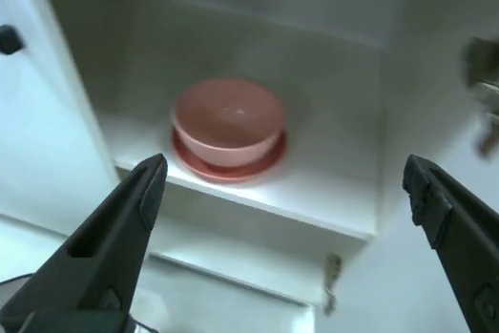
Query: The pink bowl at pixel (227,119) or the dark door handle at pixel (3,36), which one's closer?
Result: dark door handle
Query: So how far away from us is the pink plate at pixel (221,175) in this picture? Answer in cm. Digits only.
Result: 40.2
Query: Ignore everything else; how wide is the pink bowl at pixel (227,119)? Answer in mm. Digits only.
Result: 138
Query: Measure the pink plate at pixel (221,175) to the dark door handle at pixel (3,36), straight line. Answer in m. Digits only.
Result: 0.250
